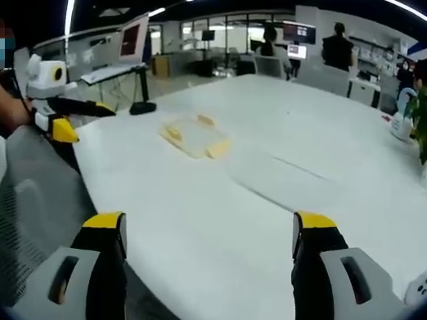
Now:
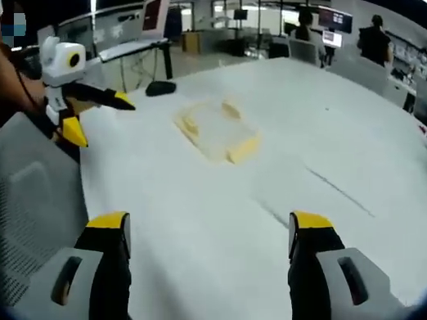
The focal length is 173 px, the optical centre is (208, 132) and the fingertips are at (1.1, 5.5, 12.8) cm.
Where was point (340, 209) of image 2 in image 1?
[309, 185]
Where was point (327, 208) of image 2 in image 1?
[298, 186]
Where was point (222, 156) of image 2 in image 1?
[203, 154]
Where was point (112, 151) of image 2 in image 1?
[104, 162]
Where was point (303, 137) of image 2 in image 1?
[270, 136]
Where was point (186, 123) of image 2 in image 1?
[171, 131]
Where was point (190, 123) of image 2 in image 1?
[174, 131]
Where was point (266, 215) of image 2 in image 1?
[245, 192]
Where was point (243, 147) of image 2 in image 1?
[220, 146]
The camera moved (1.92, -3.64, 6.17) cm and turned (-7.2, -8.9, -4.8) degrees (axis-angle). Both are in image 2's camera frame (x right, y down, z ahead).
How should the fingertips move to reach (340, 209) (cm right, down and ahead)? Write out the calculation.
Same point in image 1: (309, 185)
Lens distortion: too large to triangulate
Depth ≈ 17.8 cm
Right of the camera ≈ 19.0 cm
Down from the camera ≈ 11.0 cm
Offset = (right, down, depth) - fingertips = (19.0, 11.0, 17.8) - (1.1, 5.5, 12.8) = (17.9, 5.5, 5.0) cm
Would closing now pinch that exact spot? no
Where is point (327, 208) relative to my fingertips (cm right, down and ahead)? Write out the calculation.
Same point in image 1: (298, 186)
Lens distortion: too large to triangulate
Depth ≈ 18.5 cm
Right of the camera ≈ 16.7 cm
Down from the camera ≈ 10.6 cm
Offset = (right, down, depth) - fingertips = (16.7, 10.6, 18.5) - (1.1, 5.5, 12.8) = (15.6, 5.1, 5.7) cm
Would closing now pinch that exact spot? no
